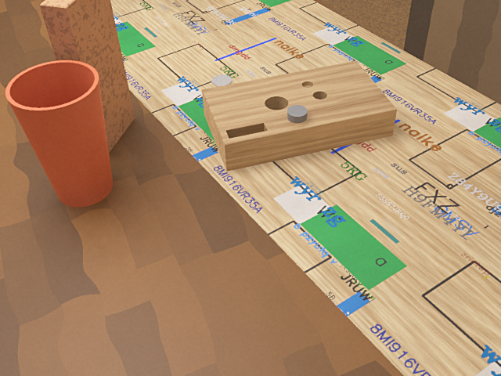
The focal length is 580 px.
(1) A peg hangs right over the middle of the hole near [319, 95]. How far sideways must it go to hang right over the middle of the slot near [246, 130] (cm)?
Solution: 9
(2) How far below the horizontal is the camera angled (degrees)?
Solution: 43
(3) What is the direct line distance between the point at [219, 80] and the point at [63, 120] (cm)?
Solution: 23
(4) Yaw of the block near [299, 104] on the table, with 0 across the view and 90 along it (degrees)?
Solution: 16
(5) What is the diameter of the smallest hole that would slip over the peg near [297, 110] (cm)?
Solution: 2
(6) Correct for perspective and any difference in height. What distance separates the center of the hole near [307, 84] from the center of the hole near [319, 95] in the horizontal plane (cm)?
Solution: 2
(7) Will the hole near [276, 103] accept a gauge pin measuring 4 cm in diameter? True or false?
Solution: false
